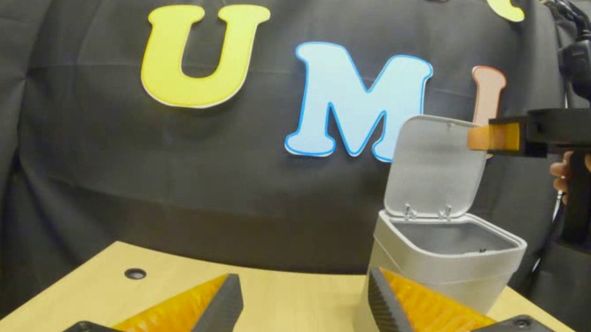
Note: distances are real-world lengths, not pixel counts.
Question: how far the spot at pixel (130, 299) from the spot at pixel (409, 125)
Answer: ~70.2 centimeters

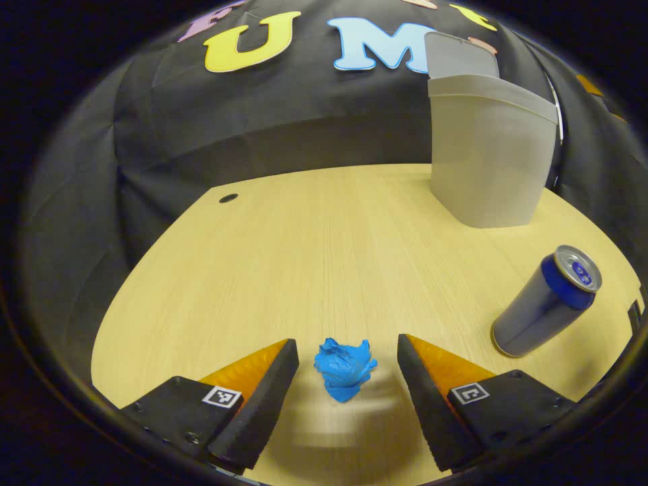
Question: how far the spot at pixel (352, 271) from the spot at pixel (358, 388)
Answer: ~15.9 centimeters

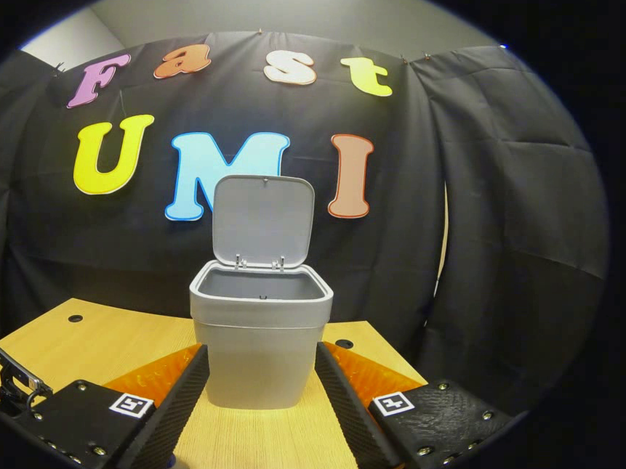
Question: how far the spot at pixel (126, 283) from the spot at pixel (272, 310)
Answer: ~60.1 centimeters

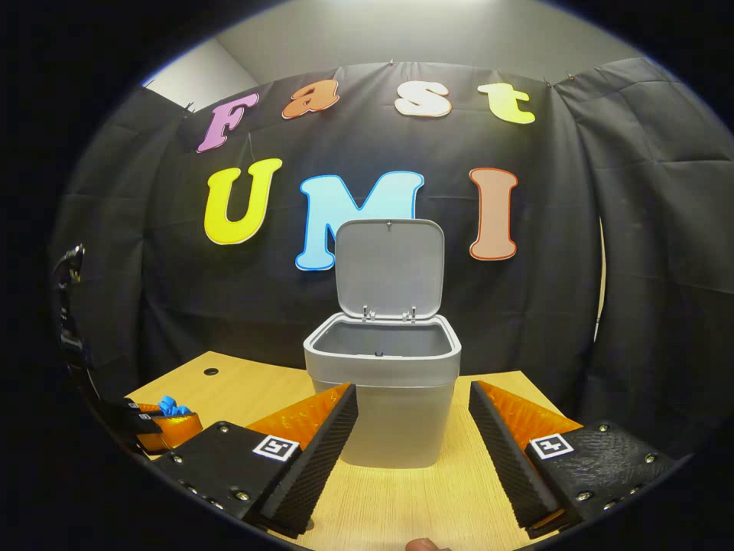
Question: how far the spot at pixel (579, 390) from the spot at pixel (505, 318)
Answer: ~43.3 centimeters

